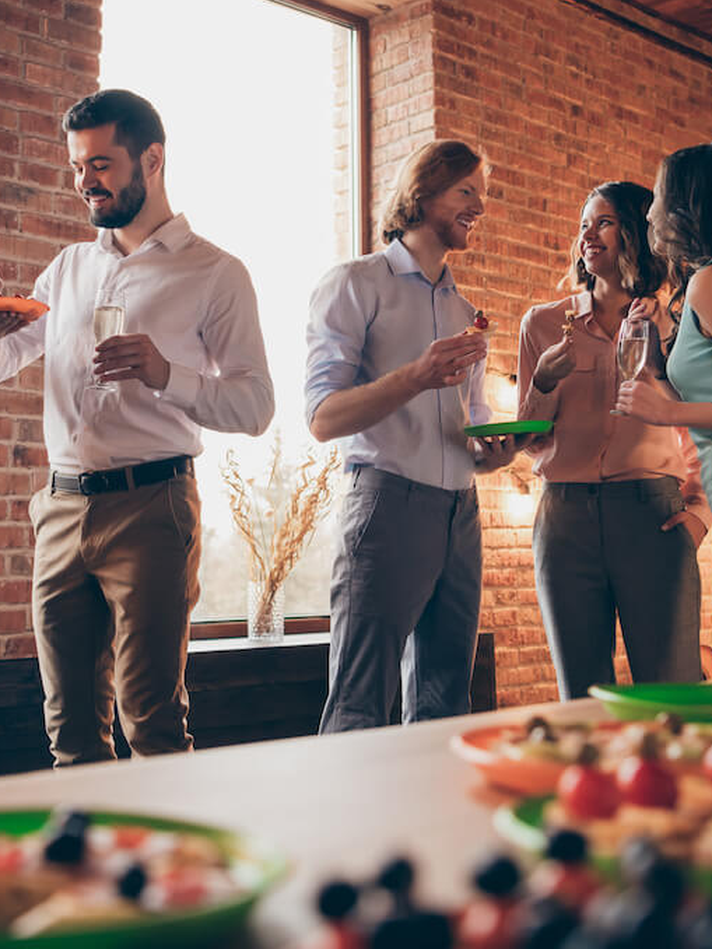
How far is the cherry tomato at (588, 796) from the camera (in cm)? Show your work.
Edges: (556, 793), (620, 793)
True size ≈ 3.0 cm
Apparent size = 620 - 556 = 64 px
Focal length ≈ 1200 px
Distance from the camera = focal length × true size / apparent size = 1200 × 3.0 / 64 = 56.2 cm
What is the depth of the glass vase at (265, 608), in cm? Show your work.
Edges: (265, 583), (265, 643)
True size ≈ 20.8 cm
Apparent size = 643 - 583 = 60 px
Distance from the camera = focal length × true size / apparent size = 1200 × 20.8 / 60 = 416.0 cm
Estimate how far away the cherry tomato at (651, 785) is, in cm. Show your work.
Edges: (617, 782), (678, 782)
True size ≈ 3.0 cm
Apparent size = 678 - 617 = 61 px
Distance from the camera = focal length × true size / apparent size = 1200 × 3.0 / 61 = 59.0 cm
